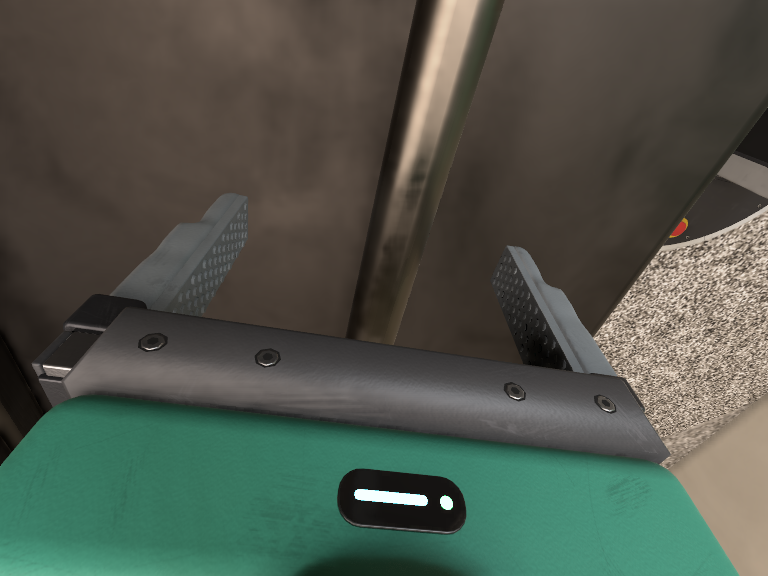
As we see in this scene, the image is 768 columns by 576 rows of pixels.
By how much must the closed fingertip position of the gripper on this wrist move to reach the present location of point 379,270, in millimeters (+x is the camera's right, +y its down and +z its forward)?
(1, 15, -41)

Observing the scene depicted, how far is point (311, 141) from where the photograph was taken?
19.2 centimetres

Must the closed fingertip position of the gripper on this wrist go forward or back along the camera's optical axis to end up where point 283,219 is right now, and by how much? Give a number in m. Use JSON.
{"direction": "forward", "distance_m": 0.054}

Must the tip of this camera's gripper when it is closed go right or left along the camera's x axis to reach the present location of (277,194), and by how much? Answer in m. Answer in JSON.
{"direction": "left", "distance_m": 0.057}

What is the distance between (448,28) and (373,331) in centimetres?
9.4

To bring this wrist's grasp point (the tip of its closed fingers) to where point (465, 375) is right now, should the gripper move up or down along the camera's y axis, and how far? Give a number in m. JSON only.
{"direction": "down", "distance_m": 0.039}

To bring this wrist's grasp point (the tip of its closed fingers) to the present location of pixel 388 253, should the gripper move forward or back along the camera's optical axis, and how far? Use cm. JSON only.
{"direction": "back", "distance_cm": 4.5}

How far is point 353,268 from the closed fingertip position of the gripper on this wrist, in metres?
0.078

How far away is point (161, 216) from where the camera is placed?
0.709ft

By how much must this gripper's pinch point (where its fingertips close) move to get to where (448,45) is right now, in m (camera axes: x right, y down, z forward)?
(0.017, -0.035, -0.078)

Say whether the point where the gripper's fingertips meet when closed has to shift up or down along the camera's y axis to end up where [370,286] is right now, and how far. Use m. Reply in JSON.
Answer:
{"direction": "down", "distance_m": 0.020}

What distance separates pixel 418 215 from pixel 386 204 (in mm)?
10

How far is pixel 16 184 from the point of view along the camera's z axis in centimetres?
20.4

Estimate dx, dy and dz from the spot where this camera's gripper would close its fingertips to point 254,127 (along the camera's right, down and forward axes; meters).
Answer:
(-0.063, -0.060, 0.024)

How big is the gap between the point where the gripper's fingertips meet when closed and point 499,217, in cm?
9.2

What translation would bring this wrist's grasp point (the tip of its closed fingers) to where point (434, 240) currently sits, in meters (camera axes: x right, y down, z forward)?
(0.033, -0.008, 0.064)

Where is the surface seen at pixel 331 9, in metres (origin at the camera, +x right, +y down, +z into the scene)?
(-0.023, -0.120, 0.159)

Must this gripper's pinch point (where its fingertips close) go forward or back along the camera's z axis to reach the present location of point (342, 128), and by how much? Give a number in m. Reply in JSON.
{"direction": "forward", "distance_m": 0.025}

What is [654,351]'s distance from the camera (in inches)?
55.47
